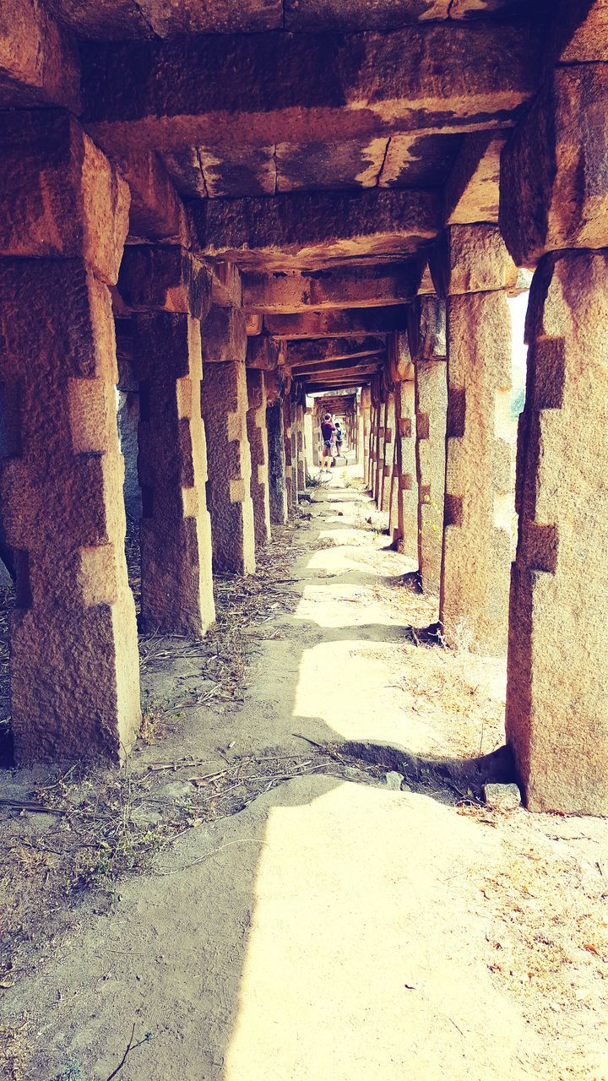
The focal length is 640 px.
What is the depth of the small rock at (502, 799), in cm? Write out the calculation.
Opposite edges: (484, 797), (521, 797)
True size ≈ 17.3 cm
Size in pixels = 521 − 484 = 37 px
Distance from the camera = focal length × true size ÷ size in pixels = 640 × 17.3 ÷ 37 = 299.2 cm
